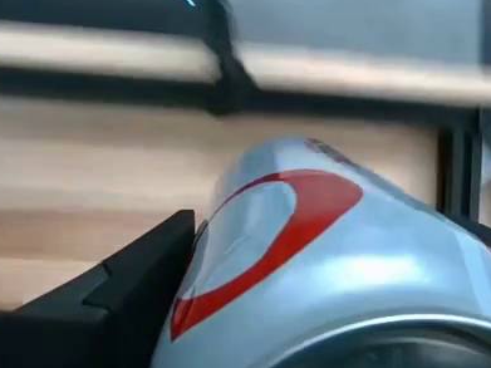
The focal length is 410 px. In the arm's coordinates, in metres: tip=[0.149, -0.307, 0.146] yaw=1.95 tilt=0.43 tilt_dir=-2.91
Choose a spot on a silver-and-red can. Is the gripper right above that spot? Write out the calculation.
Silver-and-red can: at (347, 260)
Spot straight below the gripper: (330, 227)
Gap right in the picture ≈ -0.005 m, ignoring height (the point only appears right of the landing spot because of the viewpoint)
Gap up in the picture ≈ 0.000 m
Picture right, in the arm's axes = (cos(yaw), sin(yaw)) = (cos(1.95), sin(1.95)) = (-0.370, 0.929)
Picture up, in the arm's axes = (-sin(yaw), cos(yaw)) = (-0.929, -0.370)
Move = gap right * picture right + gap up * picture up = -0.005 * (-0.370, 0.929) + 0.000 * (-0.929, -0.370) = (0.002, -0.005) m
Target = tip + move = (0.149, -0.307) + (0.002, -0.005) = (0.151, -0.312) m
Distance to move = sqrt(0.002^2 + (-0.005)^2) = 0.005 m
Lined up (within 0.02 m)? 0.005 < 0.02, so yes
